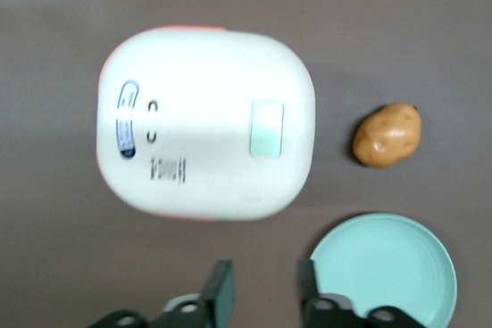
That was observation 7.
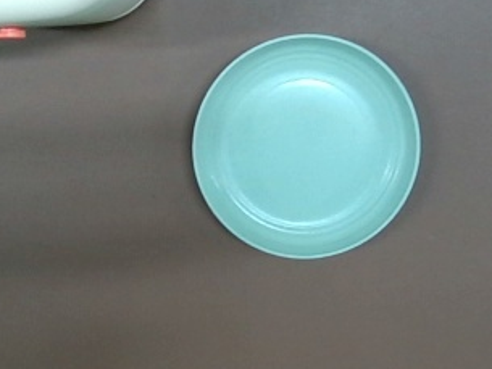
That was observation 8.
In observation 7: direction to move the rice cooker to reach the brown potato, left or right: right
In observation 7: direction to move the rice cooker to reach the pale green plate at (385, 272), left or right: right
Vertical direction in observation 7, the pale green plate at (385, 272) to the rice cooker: up.
